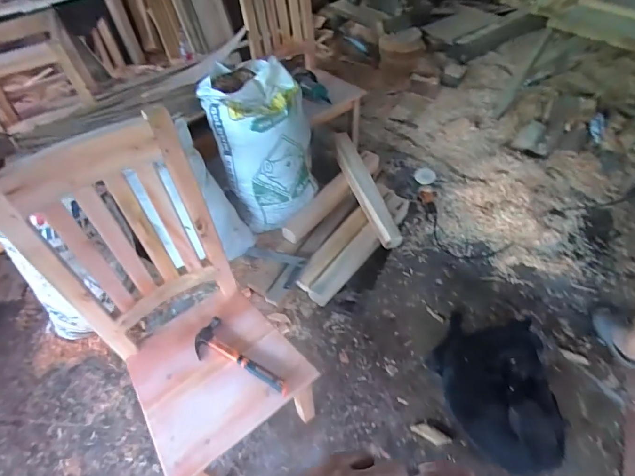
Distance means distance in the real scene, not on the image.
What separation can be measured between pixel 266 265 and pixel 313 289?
25.9cm

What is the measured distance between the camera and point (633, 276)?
1637 mm

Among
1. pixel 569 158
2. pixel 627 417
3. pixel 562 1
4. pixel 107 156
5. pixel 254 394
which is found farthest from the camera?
pixel 569 158

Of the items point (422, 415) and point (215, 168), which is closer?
point (422, 415)

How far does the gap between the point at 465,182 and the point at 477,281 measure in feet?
2.16

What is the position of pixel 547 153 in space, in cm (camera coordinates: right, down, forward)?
(131.6, -48.7, 216.5)

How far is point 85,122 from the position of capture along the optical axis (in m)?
1.49

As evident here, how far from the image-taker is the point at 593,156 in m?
2.04

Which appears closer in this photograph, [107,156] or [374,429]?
[107,156]

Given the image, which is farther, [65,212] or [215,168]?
[215,168]

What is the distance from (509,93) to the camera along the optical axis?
2.40m

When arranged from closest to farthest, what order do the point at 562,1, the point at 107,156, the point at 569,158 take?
the point at 107,156 → the point at 562,1 → the point at 569,158

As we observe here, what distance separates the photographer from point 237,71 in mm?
1720

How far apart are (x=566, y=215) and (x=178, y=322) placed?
186.7 centimetres

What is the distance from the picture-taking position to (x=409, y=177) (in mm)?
2212

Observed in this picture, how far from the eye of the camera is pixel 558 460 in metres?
1.21

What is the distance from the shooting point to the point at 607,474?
120.6 cm

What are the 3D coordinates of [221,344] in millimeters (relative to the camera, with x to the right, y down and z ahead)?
(-280, 309, 1091)

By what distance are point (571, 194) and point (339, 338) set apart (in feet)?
4.88

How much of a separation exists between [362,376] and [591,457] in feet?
2.58

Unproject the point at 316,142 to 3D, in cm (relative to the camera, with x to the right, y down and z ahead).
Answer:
(-1.0, -63.6, 250.0)

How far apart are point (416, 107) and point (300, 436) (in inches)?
79.27

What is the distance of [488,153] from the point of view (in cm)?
215.1
